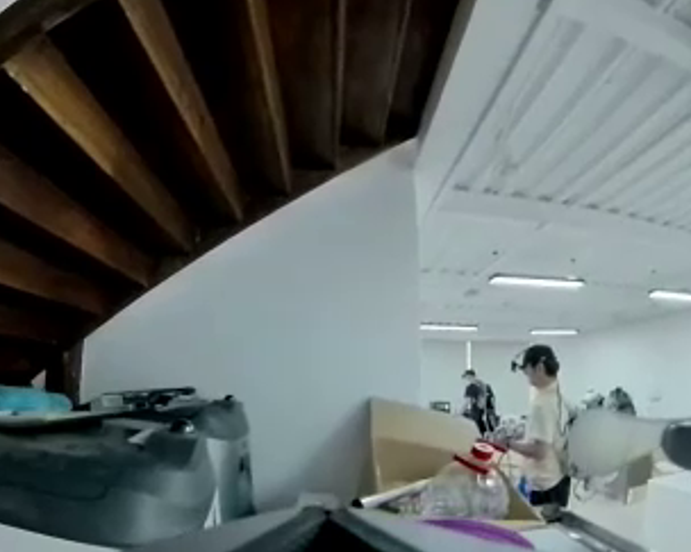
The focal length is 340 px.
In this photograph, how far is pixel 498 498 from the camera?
2.692 feet

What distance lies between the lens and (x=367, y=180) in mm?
1825

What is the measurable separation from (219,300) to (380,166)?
1.096 metres

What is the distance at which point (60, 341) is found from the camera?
1.353 m

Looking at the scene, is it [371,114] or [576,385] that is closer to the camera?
[371,114]

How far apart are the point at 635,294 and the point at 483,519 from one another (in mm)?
5294

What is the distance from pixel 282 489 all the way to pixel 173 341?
0.874 metres

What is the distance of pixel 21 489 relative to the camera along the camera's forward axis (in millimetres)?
245

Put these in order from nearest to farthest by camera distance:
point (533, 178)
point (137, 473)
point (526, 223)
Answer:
point (137, 473)
point (533, 178)
point (526, 223)

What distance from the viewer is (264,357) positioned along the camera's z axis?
1.524 m

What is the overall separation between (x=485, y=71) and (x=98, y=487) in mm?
1694

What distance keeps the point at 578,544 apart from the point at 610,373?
6163 millimetres

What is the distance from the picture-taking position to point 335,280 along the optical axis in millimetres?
1659

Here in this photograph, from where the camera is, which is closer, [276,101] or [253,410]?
[276,101]

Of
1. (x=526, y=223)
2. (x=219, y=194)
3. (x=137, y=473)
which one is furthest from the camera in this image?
(x=526, y=223)

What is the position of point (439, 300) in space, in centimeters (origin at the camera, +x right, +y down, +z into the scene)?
(134.3, 33.5, 481.2)

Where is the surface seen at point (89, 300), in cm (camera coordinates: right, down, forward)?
(-116.2, 7.6, 133.9)

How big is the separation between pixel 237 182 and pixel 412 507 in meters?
1.438

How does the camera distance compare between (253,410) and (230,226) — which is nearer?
(253,410)

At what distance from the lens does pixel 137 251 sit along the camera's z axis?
1404mm

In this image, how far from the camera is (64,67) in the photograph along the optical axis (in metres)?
0.643

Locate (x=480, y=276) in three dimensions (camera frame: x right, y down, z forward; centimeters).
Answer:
(165.0, -3.0, 409.3)

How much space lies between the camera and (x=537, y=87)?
1.587 meters
